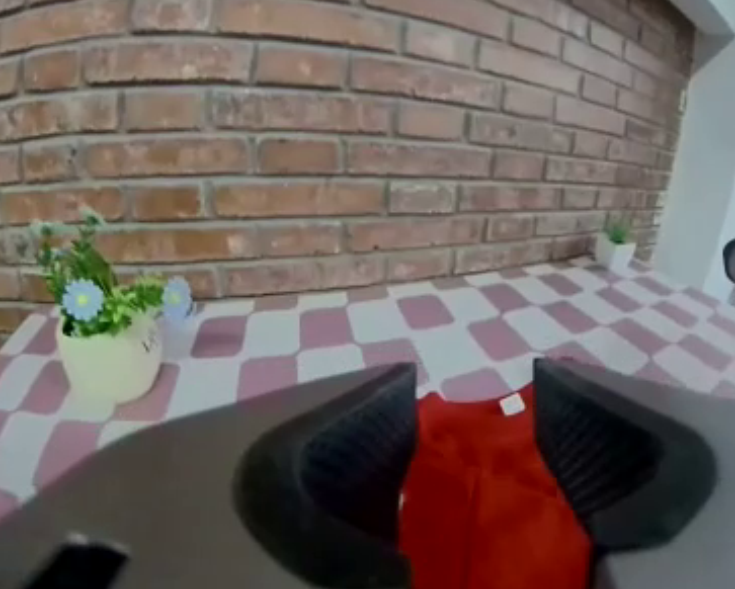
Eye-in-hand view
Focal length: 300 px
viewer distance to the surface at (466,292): 49.4 cm
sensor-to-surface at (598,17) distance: 30.9 cm
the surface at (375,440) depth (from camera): 8.7 cm
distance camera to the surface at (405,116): 38.6 cm
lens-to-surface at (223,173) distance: 39.0 cm
